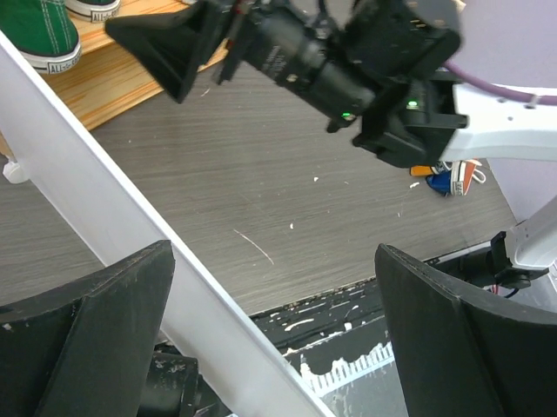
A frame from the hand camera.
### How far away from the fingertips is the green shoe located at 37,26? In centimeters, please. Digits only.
31.0

